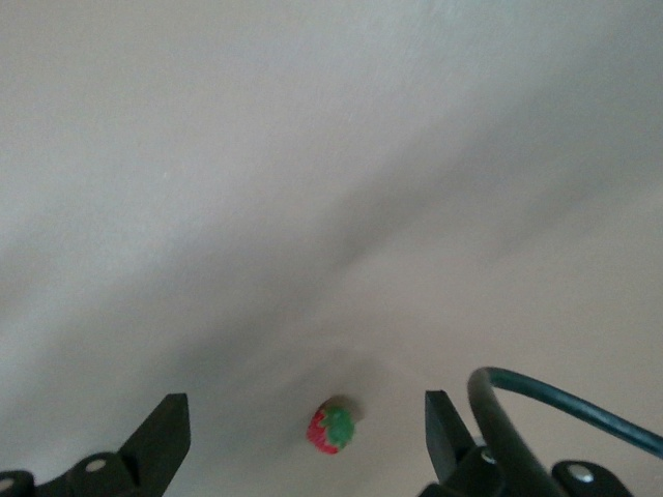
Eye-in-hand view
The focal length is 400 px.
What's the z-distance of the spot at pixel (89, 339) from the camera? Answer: 0.283 meters.
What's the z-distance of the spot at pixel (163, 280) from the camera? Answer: 0.271 meters.
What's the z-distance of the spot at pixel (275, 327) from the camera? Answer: 0.282 meters.
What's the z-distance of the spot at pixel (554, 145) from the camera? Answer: 0.245 meters.
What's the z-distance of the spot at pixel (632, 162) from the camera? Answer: 0.247 meters.
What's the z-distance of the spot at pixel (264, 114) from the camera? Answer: 0.242 meters.
